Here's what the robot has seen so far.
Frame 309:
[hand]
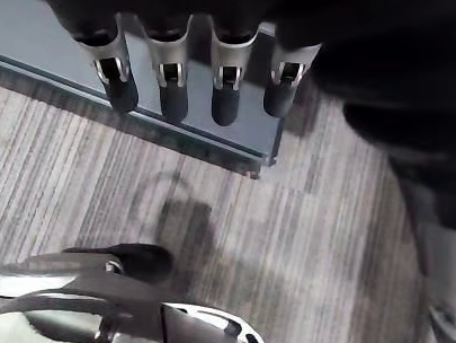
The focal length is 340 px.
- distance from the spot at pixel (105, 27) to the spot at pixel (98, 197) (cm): 50
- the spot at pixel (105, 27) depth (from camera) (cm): 11
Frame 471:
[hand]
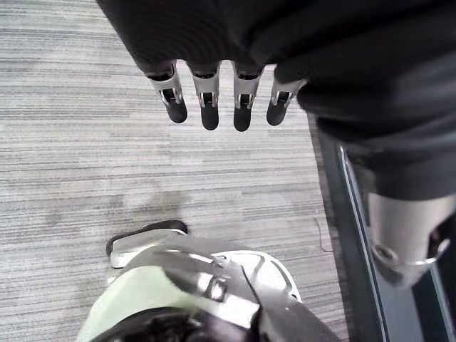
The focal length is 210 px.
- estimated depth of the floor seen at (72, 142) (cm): 56
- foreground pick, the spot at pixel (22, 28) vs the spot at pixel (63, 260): spot at pixel (63, 260)
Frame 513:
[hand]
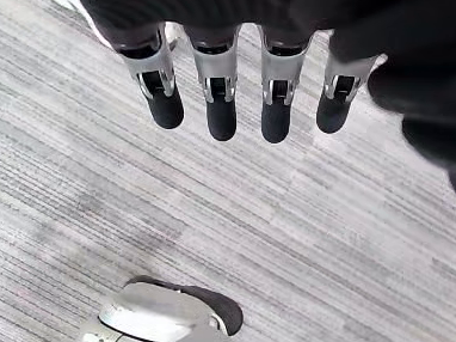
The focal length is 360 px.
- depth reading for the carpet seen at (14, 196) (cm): 59
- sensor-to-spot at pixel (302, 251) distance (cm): 61
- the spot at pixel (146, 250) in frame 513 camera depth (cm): 58
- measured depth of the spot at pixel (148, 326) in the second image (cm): 13
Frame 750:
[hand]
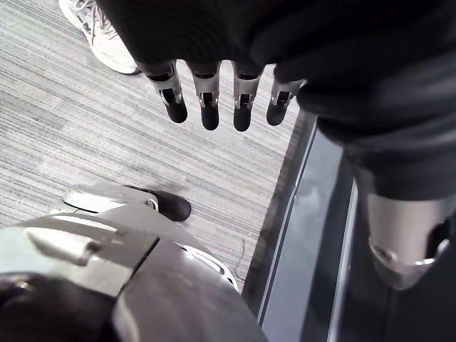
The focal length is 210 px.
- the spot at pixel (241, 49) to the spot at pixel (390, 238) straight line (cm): 9
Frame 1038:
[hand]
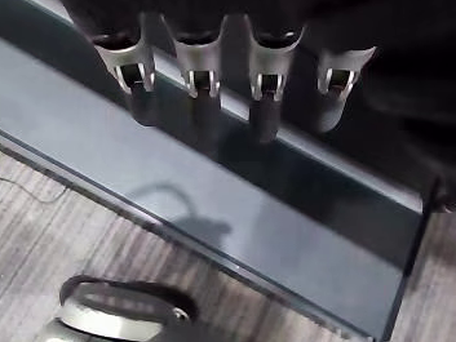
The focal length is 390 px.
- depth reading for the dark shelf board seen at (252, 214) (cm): 49
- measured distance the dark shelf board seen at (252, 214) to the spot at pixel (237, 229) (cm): 3
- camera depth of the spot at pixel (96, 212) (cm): 59
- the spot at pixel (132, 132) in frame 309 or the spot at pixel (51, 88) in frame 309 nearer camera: spot at pixel (51, 88) in frame 309
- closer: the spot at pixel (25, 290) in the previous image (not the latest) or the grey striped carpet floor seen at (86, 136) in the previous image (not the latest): spot at pixel (25, 290) in the previous image (not the latest)
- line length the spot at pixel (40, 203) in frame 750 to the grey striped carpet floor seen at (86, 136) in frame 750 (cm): 18
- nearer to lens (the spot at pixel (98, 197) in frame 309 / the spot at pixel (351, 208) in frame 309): spot at pixel (98, 197) in frame 309
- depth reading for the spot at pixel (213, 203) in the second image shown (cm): 60
